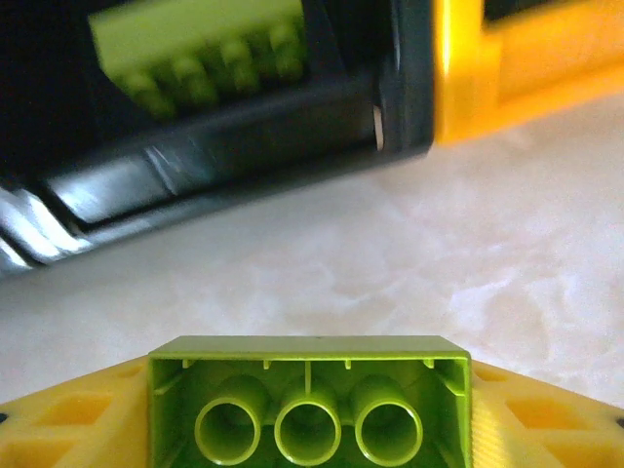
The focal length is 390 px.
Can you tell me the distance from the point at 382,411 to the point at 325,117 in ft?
0.237

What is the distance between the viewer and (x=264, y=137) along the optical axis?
101 mm

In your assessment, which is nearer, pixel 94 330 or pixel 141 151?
pixel 141 151

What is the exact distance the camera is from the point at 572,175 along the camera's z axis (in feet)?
0.439

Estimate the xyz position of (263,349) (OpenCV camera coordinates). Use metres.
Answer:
(-0.009, 0.023, 0.080)

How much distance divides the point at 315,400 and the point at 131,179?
72 millimetres

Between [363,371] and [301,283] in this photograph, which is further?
[301,283]

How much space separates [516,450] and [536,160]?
0.356ft

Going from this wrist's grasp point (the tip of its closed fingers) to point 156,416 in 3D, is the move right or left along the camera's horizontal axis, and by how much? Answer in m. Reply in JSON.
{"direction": "left", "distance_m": 0.032}

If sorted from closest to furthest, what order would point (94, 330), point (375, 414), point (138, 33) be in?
point (375, 414) → point (138, 33) → point (94, 330)

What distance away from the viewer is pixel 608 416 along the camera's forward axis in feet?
0.212

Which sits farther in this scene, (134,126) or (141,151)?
(134,126)

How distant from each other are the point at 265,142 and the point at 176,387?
64 millimetres

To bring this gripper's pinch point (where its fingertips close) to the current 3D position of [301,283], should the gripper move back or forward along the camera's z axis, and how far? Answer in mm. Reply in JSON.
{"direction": "forward", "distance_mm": 42}

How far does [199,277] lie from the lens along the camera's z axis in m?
0.139

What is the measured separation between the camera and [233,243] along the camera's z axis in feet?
0.457

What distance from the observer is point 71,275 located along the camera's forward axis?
0.142m

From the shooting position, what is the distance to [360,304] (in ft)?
0.436

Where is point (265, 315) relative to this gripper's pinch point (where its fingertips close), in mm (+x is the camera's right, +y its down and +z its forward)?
(-15, -7, 41)

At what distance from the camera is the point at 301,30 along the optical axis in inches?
4.81

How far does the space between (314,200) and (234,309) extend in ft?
0.158

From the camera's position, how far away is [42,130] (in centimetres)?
11.5

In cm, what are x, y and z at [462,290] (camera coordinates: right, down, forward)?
(5.4, 1.8, 13.1)

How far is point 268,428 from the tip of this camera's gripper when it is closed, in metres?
0.016

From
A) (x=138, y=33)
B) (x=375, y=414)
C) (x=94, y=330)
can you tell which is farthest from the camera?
(x=94, y=330)

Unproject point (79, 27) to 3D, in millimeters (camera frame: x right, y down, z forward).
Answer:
(-89, -83, 150)

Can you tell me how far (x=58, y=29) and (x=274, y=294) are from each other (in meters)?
0.133
